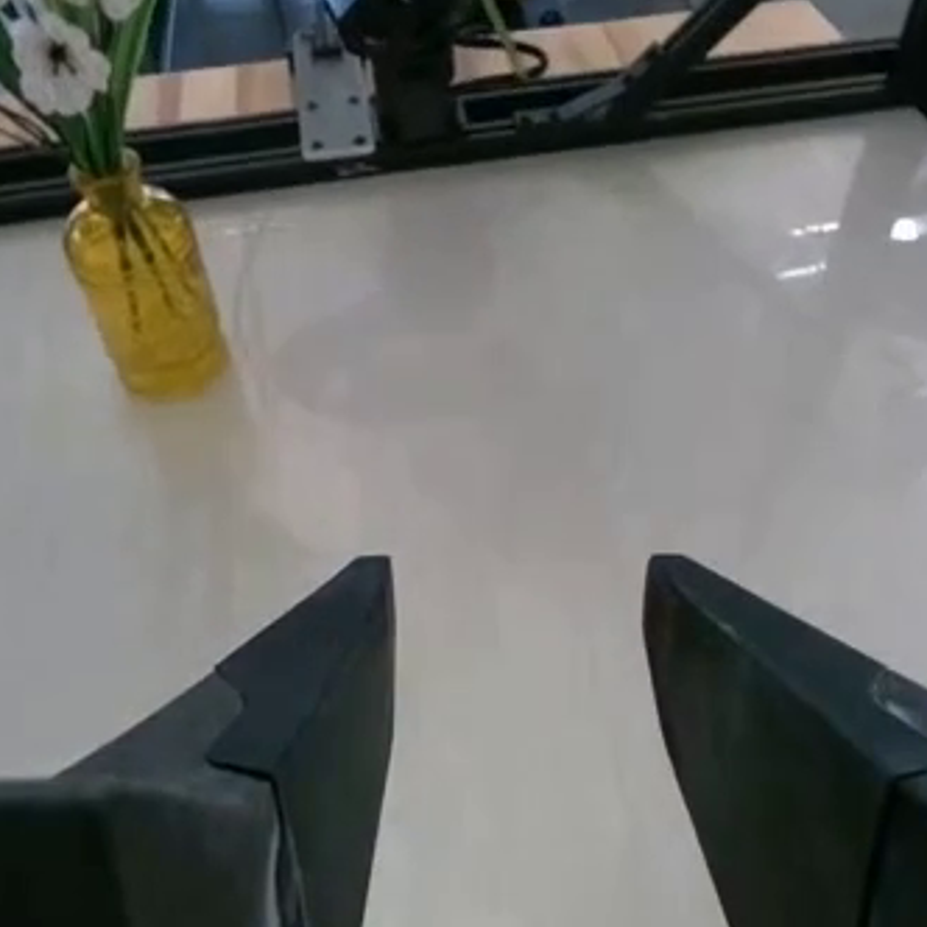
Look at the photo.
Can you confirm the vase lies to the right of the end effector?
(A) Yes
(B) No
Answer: B
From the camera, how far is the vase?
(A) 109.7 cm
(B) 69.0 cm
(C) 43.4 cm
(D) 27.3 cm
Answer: C
